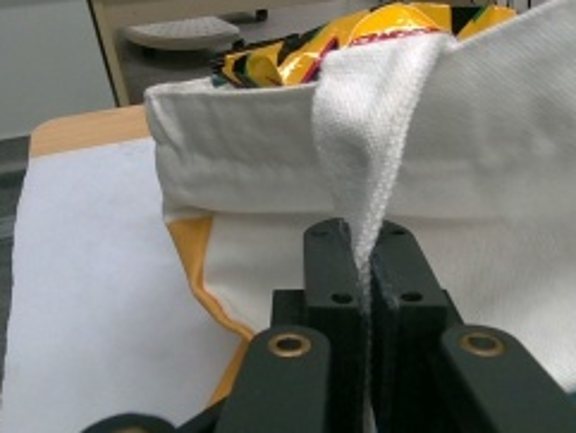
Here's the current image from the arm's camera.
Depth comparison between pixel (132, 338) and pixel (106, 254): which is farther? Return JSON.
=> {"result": "pixel (106, 254)"}
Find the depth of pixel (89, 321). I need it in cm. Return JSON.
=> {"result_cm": 29.3}
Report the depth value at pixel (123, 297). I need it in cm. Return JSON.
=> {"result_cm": 30.6}
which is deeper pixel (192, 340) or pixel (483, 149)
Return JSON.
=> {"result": "pixel (192, 340)"}
